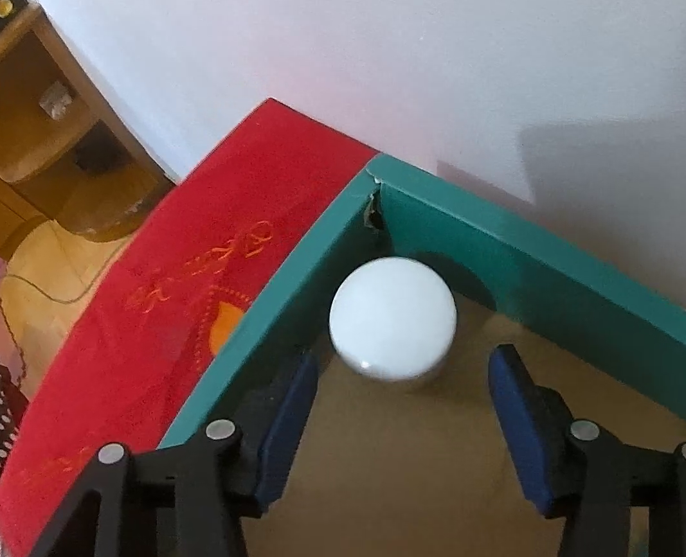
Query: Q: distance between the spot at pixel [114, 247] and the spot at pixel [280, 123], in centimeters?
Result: 121.3
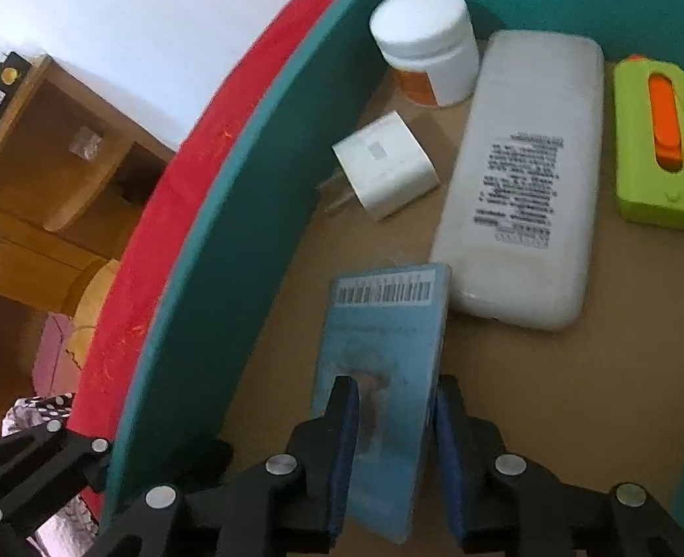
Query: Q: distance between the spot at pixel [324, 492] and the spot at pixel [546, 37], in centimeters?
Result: 18.4
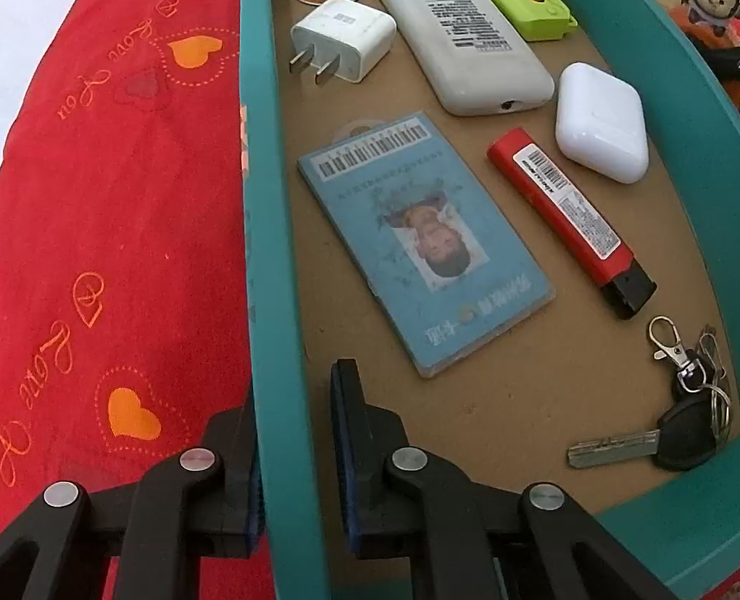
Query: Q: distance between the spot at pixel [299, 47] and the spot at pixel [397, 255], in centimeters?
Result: 10.9
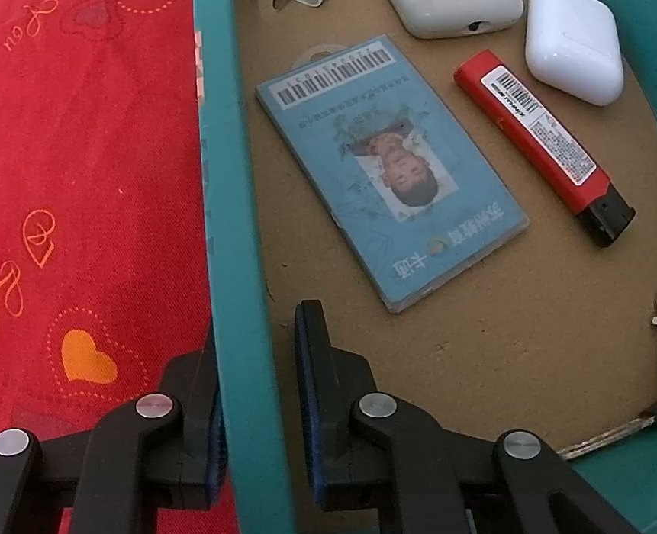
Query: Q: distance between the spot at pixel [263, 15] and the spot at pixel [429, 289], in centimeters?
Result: 12.4
